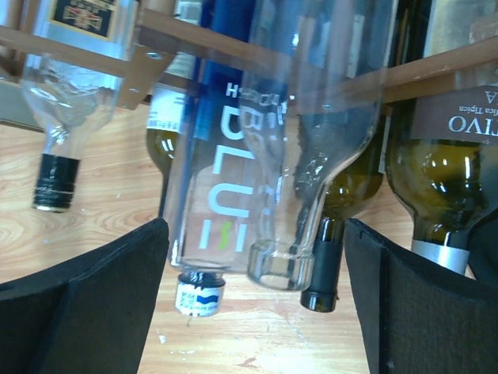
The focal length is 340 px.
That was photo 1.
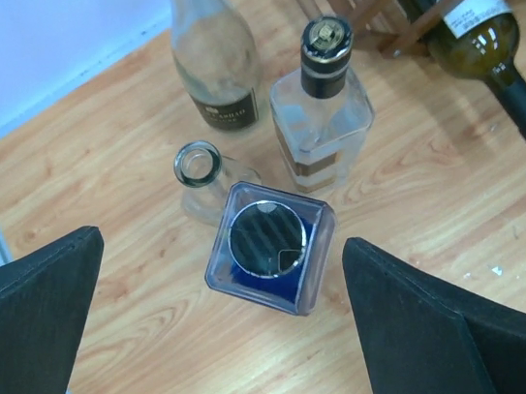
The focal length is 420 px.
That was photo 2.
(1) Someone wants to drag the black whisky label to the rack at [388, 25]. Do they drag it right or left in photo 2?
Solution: right
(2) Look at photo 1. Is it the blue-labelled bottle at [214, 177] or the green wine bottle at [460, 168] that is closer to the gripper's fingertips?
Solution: the blue-labelled bottle
